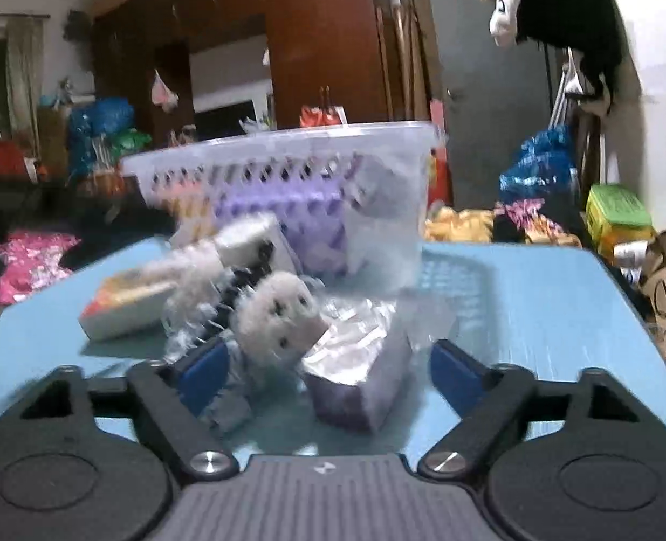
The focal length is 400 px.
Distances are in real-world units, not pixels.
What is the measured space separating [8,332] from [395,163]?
389 millimetres

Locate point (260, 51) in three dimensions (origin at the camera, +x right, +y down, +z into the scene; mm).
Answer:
(-586, -1760, 2869)

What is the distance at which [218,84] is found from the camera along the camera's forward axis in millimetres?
3100

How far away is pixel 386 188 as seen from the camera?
27.5cm

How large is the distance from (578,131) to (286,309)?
5.736ft

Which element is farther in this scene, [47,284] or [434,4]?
[434,4]

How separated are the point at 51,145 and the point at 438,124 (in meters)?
3.226

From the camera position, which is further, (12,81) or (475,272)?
(12,81)

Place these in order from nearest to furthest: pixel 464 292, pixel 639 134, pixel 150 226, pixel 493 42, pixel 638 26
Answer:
pixel 150 226
pixel 464 292
pixel 638 26
pixel 639 134
pixel 493 42

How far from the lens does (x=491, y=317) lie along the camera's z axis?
0.894 feet

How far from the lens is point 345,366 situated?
0.561 feet

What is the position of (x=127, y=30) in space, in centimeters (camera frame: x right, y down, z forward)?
(-175.9, -202.1, 264.9)

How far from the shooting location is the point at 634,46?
32.03 inches

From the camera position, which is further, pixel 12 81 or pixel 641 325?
pixel 12 81

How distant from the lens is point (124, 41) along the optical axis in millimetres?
2698

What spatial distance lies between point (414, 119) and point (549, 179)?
54.79 inches

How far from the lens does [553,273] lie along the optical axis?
32.5cm

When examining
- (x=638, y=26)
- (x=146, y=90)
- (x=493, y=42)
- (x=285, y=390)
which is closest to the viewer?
(x=285, y=390)

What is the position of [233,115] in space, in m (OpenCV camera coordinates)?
(-0.776, -1.200, 2.894)

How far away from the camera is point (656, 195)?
0.846m

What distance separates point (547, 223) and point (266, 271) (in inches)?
43.55

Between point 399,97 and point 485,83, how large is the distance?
0.593 meters

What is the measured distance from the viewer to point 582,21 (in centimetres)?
90.7
